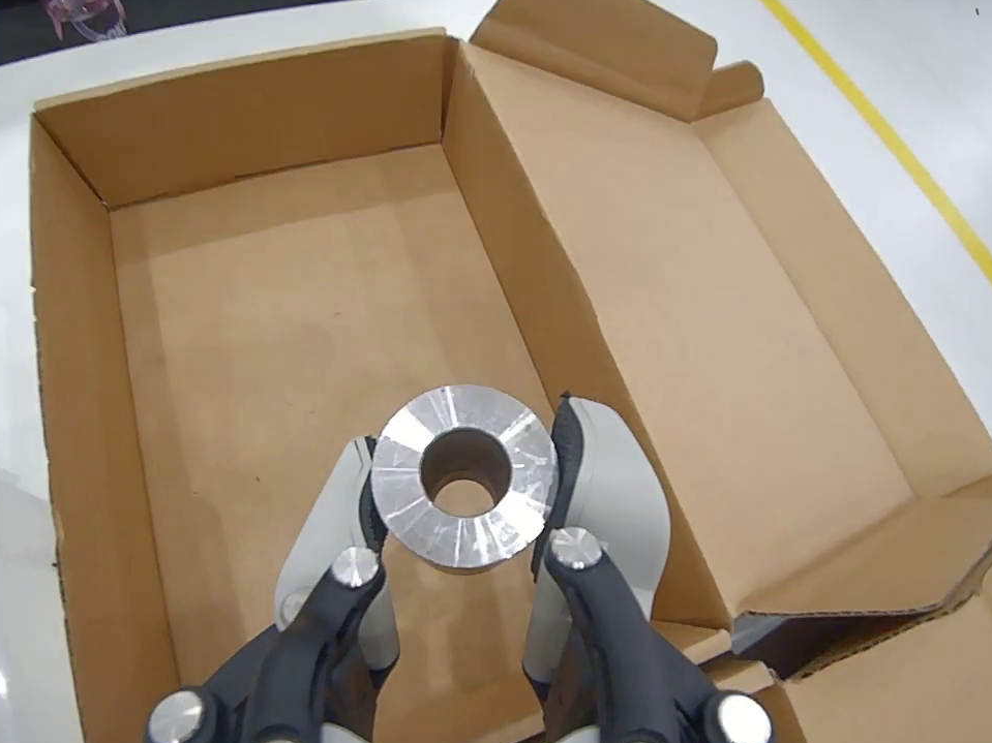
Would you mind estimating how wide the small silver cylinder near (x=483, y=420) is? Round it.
4 cm.
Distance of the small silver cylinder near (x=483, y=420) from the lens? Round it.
11 cm.
